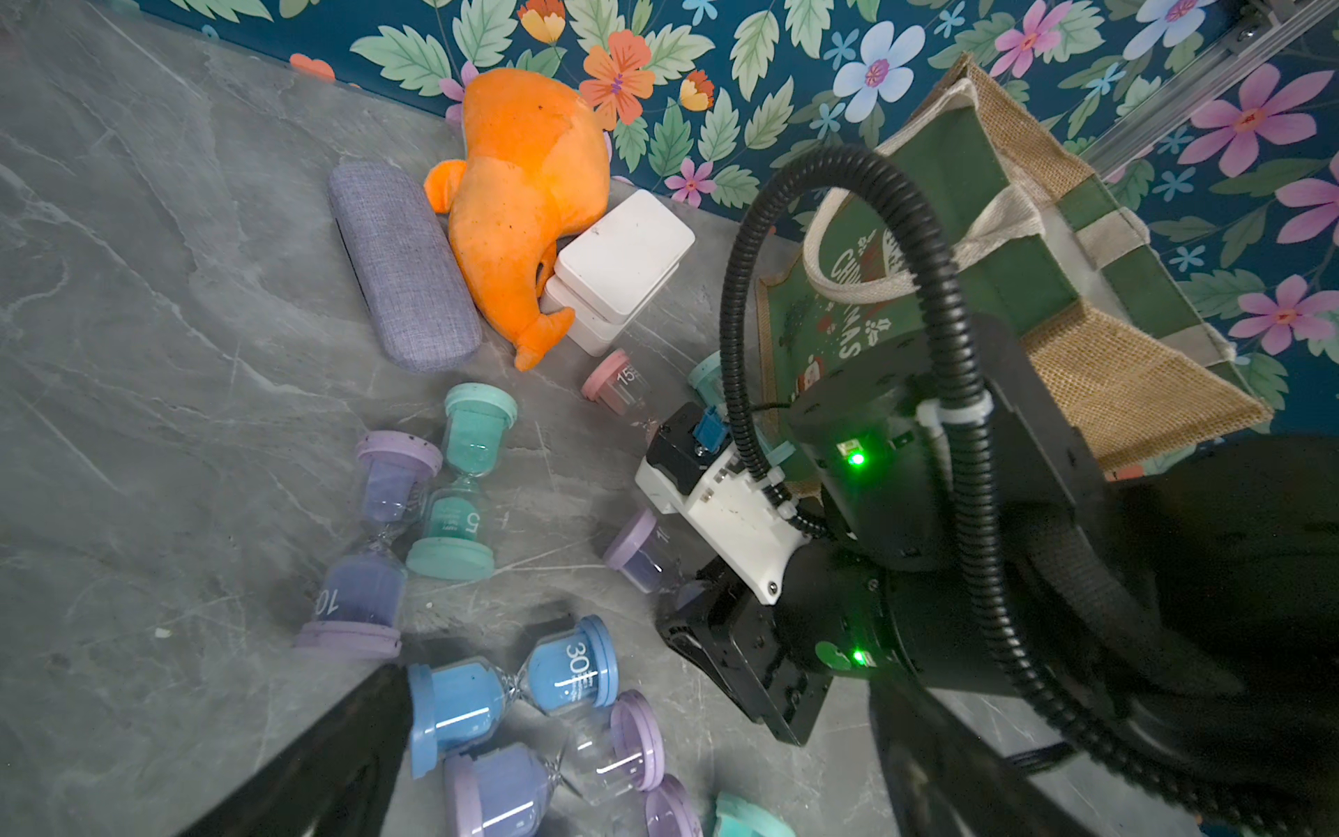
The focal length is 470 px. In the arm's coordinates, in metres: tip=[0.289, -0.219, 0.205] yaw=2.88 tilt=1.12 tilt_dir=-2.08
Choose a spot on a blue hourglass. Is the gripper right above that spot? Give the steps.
Blue hourglass: pixel (512, 695)
Spot straight below the gripper: (487, 725)
Error right in the image ≈ 0.011 m
Error up in the image ≈ 0.013 m
Image right, in the arm's axes = (cos(yaw), sin(yaw)) = (cos(2.88), sin(2.88)) = (-0.966, 0.259)
Image up, in the arm's axes = (-sin(yaw), cos(yaw)) = (-0.259, -0.966)
Move = error right × image right + error up × image up = 0.011 × (-0.966, 0.259) + 0.013 × (-0.259, -0.966) = (-0.014, -0.010) m
Target = tip + move = (0.289, -0.219) + (-0.014, -0.010) = (0.275, -0.229) m
Length of the move = √((-0.014)² + (-0.010)²) = 0.017 m
Lined up (within 0.02 m)? 0.017 < 0.02, so yes
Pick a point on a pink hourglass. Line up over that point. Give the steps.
Pink hourglass: pixel (615, 377)
Spot straight below the gripper: (487, 725)
Error right in the image ≈ 0.052 m
Error up in the image ≈ 0.209 m
Image right, in the arm's axes = (cos(yaw), sin(yaw)) = (cos(2.88), sin(2.88)) = (-0.966, 0.259)
Image up, in the arm's axes = (-sin(yaw), cos(yaw)) = (-0.259, -0.966)
Move = error right × image right + error up × image up = 0.052 × (-0.966, 0.259) + 0.209 × (-0.259, -0.966) = (-0.104, -0.188) m
Target = tip + move = (0.289, -0.219) + (-0.104, -0.188) = (0.185, -0.407) m
Length of the move = √((-0.104)² + (-0.188)²) = 0.215 m
Lined up before the move (within 0.02 m)? 0.215 ≥ 0.02, so no
